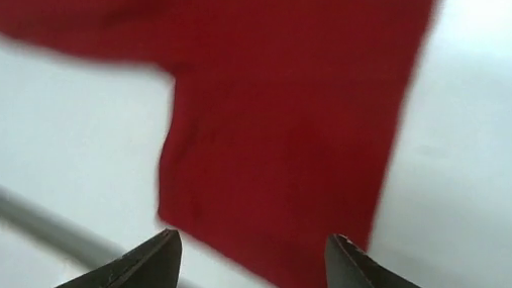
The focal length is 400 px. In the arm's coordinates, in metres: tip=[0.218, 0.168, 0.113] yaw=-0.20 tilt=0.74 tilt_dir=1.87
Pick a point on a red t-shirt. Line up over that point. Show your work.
Red t-shirt: pixel (289, 46)
Spot straight below the gripper: (327, 187)
Gap right in the picture ≈ -0.025 m
Gap up in the picture ≈ 0.082 m
Picture right, in the arm's axes = (cos(yaw), sin(yaw)) = (cos(-0.20), sin(-0.20)) = (0.980, -0.199)
Picture up, in the arm's axes = (-sin(yaw), cos(yaw)) = (0.199, 0.980)
Move = gap right * picture right + gap up * picture up = -0.025 * (0.980, -0.199) + 0.082 * (0.199, 0.980) = (-0.008, 0.085) m
New position = tip + move = (0.218, 0.168) + (-0.008, 0.085) = (0.210, 0.253) m
Length of the move = sqrt((-0.008)^2 + 0.085^2) = 0.085 m
Lined up before the move (within 0.02 m)? 0.085 >= 0.02, so no
